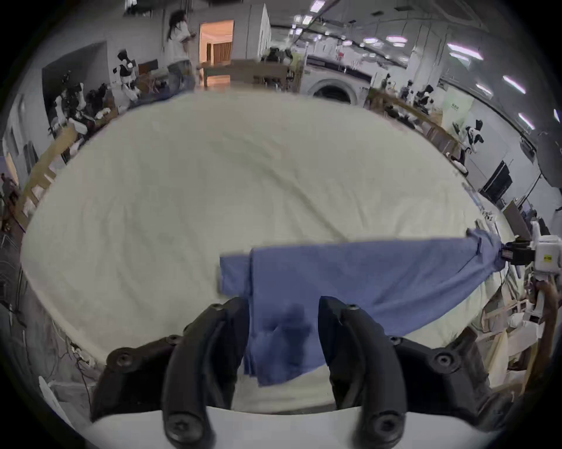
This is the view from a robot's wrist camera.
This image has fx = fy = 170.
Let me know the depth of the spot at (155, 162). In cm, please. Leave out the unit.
23.1

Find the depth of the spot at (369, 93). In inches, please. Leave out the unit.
39.9

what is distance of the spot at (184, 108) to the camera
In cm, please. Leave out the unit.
42.8

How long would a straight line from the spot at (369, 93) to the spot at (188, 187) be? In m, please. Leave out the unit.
1.629

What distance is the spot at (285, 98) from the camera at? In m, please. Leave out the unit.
0.598

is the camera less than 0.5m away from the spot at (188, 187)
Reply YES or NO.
YES

